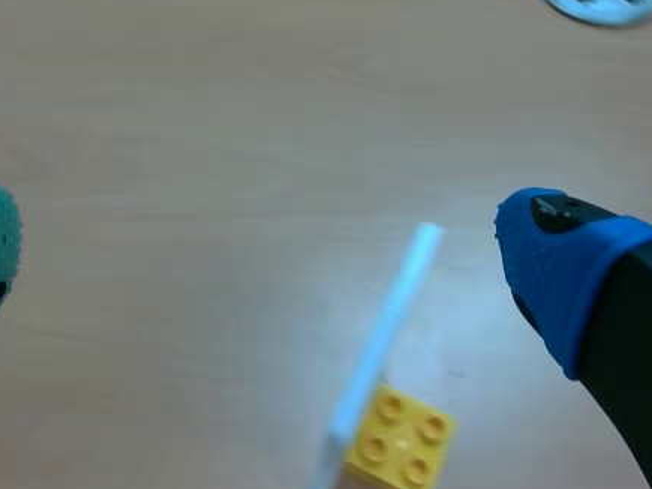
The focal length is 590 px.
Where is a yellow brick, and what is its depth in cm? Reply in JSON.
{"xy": [402, 441], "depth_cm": 22.2}
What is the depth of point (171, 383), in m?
0.25
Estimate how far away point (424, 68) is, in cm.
35.6
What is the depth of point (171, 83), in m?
0.35
